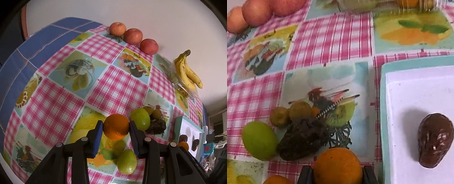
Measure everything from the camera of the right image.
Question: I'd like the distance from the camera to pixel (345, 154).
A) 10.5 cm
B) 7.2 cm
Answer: A)

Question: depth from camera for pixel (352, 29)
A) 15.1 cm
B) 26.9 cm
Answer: B)

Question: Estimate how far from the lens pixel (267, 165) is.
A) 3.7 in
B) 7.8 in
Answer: B)

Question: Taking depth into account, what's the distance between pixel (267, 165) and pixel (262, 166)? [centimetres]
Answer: 0.7 cm

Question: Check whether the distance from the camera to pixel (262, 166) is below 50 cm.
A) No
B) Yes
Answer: B)

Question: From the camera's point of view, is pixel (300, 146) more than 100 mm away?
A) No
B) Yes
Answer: B)

